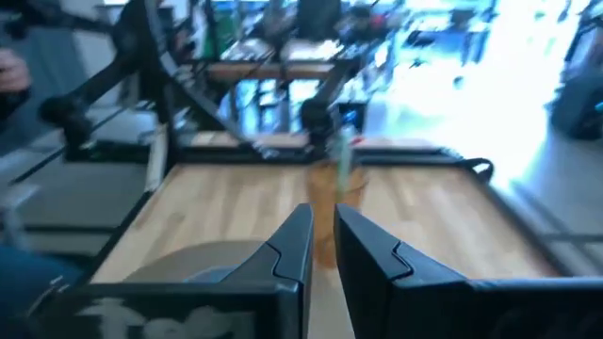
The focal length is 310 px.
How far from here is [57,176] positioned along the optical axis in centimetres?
225.9

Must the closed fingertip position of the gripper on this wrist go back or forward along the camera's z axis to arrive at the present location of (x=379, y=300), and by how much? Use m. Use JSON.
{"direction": "back", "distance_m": 0.042}

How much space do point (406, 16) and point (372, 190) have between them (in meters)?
3.93

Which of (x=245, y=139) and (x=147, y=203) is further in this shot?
(x=245, y=139)

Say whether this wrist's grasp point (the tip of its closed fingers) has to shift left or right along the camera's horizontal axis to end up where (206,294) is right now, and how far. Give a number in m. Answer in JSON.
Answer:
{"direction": "left", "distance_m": 0.021}

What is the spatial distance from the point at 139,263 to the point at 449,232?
1.781 ft

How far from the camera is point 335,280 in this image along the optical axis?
1.546 feet

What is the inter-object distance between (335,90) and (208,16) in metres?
1.26

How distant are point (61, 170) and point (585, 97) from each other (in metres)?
4.39

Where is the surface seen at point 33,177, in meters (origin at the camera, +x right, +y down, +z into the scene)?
(-1.973, 0.070, 2.248)

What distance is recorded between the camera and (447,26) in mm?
3941

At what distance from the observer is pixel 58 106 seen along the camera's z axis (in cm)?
69.0

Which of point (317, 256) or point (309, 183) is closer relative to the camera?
point (309, 183)

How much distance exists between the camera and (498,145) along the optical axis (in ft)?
8.92

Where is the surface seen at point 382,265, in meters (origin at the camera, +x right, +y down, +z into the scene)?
(0.018, 0.021, 0.066)

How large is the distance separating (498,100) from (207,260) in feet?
14.17

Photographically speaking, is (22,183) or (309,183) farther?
(22,183)

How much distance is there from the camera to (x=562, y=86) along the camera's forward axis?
114.64 inches

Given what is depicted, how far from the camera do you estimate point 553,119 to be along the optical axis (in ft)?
9.84

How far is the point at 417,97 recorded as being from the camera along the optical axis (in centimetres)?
381.2

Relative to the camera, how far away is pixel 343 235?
92 mm

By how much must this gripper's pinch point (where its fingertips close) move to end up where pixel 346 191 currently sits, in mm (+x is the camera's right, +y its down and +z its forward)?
(51, 13, 301)

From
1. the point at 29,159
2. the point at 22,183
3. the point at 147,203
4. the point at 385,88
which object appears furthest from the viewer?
the point at 385,88

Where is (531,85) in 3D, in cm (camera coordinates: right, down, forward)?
(298.5, -106.9, 391.7)

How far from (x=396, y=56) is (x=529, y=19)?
168.5cm

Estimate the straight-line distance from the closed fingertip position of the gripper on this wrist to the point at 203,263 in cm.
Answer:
44.3

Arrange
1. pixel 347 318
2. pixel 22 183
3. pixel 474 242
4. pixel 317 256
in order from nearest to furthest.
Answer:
pixel 347 318 < pixel 317 256 < pixel 474 242 < pixel 22 183
